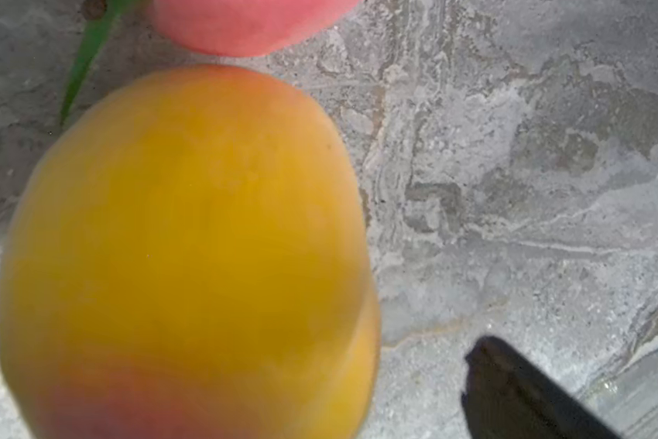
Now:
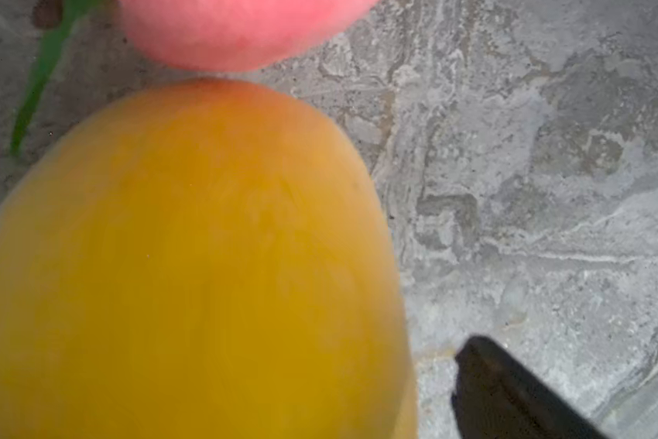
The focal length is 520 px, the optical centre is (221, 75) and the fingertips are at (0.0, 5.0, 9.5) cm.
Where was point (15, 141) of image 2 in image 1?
[59, 121]
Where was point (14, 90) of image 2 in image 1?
[56, 75]
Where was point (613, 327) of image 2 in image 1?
[592, 314]
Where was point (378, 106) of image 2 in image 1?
[370, 100]
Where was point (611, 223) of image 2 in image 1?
[589, 216]
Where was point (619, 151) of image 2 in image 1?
[595, 149]
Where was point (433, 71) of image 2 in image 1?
[420, 71]
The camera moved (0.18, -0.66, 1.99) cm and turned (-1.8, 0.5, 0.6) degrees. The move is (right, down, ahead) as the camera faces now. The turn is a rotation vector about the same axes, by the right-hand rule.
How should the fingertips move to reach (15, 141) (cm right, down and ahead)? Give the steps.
Match in image 1: (59, 121)
Lens distortion: small
Without the rotation = (59, 121) rotated by (1.8, -0.5, -0.6) degrees = (55, 106)
Disparity in x = 55 - 15 = 40 px
Pixels from centre = 55 - 221 = -166 px
Depth = (focal length * move right - pixels from centre * move ahead) / disparity = (520 * 0.18 - (-166) * 1.99) / 40 = (93.6 - (-330.34)) / 40 = 423.94 / 40 = 10.6 cm
Right of the camera = (x - centre x) * depth / focal length = (15 - 221) * 10.6 / 520 = -4.2 cm
Down from the camera = (y - centre y) * depth / focal length = (141 - 75) * 10.6 / 520 = 1.3 cm
From the fingertips = (right, down, depth) - fingertips = (-4.2, 1.3, 10.6) - (0.0, 5.0, 9.5) = (-4.2, -3.7, 1.1) cm
Between the fingers? no
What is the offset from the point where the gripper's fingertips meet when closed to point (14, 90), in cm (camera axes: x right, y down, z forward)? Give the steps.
Match in image 1: (56, 75)
Lens distortion: small
Without the rotation = (56, 75) rotated by (1.8, -0.5, -0.6) degrees = (51, 60)
Disparity in x = 51 - 14 = 37 px
Pixels from centre = 51 - 221 = -170 px
Depth = (focal length * move right - pixels from centre * move ahead) / disparity = (520 * 0.18 - (-170) * 1.99) / 37 = (93.6 - (-338.3)) / 37 = 431.9 / 37 = 11.7 cm
Right of the camera = (x - centre x) * depth / focal length = (14 - 221) * 11.7 / 520 = -4.7 cm
Down from the camera = (y - centre y) * depth / focal length = (90 - 75) * 11.7 / 520 = 0.3 cm
From the fingertips = (right, down, depth) - fingertips = (-4.7, 0.3, 11.7) - (0.0, 5.0, 9.5) = (-4.7, -4.7, 2.2) cm
Between the fingers? no
